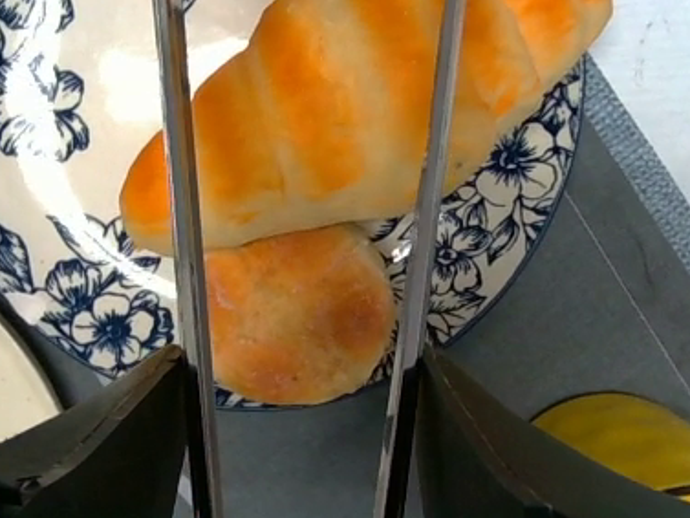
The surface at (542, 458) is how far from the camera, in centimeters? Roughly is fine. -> 9 centimeters, roughly.
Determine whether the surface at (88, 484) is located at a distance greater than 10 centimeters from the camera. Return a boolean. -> False
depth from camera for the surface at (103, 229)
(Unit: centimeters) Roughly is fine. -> I'd say 26 centimeters.
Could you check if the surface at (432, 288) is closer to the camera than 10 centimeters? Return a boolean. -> False
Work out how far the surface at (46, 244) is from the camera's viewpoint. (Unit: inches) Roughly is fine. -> It's roughly 10 inches from the lens.
